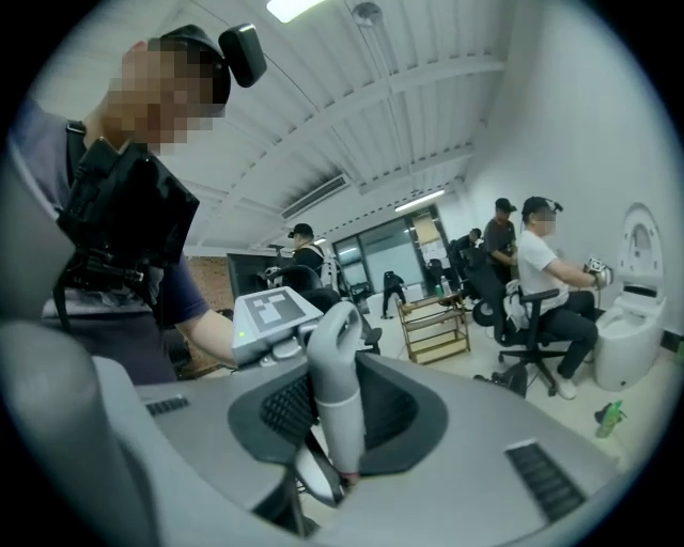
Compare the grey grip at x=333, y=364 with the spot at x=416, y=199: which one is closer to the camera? the grey grip at x=333, y=364
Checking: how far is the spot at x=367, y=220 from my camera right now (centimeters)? approximately 477 cm
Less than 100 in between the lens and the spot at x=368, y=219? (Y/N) N
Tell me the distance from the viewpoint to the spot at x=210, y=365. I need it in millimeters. approximately 2489 mm
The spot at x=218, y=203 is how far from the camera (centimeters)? approximately 232 cm
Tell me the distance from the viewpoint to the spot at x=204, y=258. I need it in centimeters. approximately 315 cm
